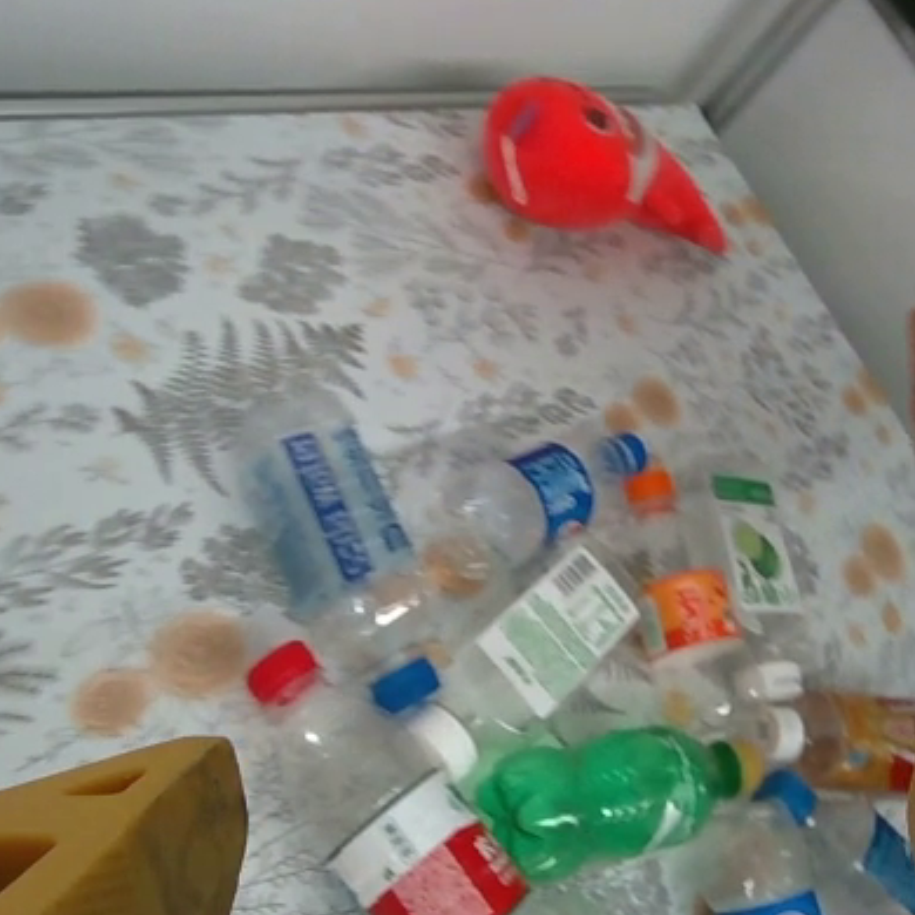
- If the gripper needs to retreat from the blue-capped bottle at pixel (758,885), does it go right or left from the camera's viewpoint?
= left
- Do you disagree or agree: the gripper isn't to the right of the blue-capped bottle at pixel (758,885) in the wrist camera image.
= agree
